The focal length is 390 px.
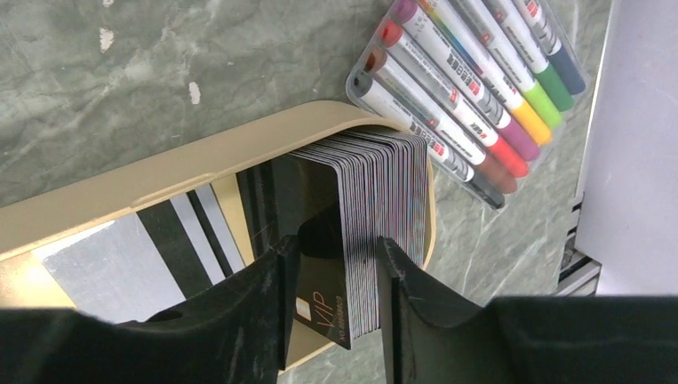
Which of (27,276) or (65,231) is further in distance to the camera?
(27,276)

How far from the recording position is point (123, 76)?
13.6cm

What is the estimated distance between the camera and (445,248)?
10.31 inches

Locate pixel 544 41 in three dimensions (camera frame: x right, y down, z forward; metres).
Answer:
(0.111, -0.082, 0.205)

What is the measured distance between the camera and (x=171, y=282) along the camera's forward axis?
0.164 m

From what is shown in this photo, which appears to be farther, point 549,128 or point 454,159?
point 549,128

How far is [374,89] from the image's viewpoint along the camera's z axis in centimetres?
16.9

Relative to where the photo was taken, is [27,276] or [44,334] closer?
[44,334]

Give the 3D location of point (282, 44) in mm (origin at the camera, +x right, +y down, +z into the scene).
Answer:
(-23, -59, 157)

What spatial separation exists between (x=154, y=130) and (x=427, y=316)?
0.124 m

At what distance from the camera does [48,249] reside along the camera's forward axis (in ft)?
0.471

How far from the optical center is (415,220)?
0.489 feet

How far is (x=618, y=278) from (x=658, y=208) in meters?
0.102

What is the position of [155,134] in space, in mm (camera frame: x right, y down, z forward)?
(-69, -22, 148)

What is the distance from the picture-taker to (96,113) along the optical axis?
137mm

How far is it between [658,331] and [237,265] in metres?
0.171

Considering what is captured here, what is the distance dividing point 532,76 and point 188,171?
0.614 ft

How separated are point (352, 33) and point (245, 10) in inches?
1.84

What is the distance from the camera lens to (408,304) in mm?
79

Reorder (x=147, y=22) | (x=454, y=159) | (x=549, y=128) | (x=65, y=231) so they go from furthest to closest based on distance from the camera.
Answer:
(x=549, y=128) > (x=454, y=159) > (x=147, y=22) > (x=65, y=231)

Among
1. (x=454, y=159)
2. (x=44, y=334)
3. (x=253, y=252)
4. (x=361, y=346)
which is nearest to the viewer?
(x=44, y=334)

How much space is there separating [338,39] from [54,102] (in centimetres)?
10.7

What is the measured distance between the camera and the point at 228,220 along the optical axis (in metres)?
0.169
